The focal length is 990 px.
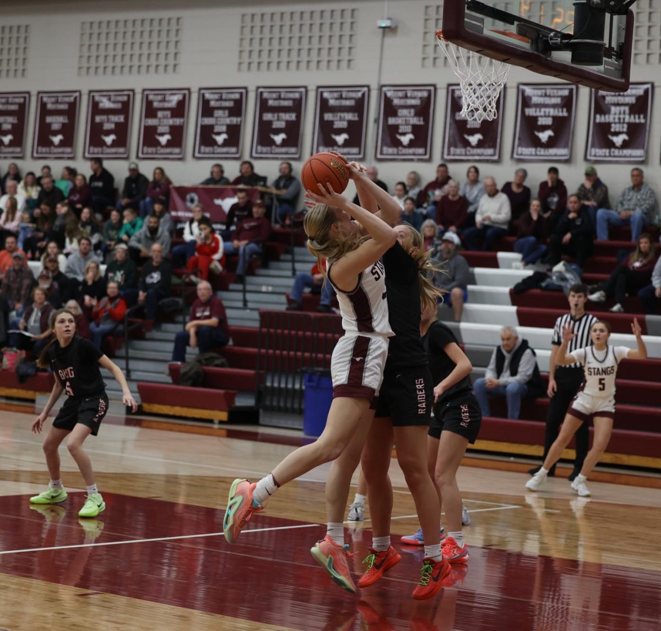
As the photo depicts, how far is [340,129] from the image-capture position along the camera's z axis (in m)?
19.0

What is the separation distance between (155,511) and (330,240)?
3084 mm

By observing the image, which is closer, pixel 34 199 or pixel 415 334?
pixel 415 334

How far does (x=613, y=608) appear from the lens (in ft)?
16.5

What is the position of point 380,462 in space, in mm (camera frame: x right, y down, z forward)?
(265, 772, 5184)

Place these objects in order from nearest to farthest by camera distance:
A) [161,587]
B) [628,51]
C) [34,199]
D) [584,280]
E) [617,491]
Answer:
[161,587] < [628,51] < [617,491] < [584,280] < [34,199]

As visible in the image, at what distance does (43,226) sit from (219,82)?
4.65 m

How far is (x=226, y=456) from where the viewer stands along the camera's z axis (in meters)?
10.8

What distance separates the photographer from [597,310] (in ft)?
46.3

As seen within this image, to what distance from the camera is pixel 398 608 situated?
4738 millimetres

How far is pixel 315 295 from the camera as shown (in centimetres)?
1570

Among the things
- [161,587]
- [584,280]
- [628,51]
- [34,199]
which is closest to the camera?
[161,587]

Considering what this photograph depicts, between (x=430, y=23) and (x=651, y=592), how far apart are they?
47.5ft

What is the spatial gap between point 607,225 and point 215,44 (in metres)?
9.28

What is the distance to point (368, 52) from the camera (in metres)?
18.8

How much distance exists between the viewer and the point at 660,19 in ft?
53.0

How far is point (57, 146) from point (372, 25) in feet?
26.3

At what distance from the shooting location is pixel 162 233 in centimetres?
1814

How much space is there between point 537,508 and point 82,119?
54.1 ft

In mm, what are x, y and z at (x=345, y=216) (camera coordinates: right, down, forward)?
(75, -507, 5059)

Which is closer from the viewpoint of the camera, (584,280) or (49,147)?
(584,280)

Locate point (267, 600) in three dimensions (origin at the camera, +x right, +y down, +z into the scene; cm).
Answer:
(-30, 137, 472)

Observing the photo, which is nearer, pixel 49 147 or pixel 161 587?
pixel 161 587
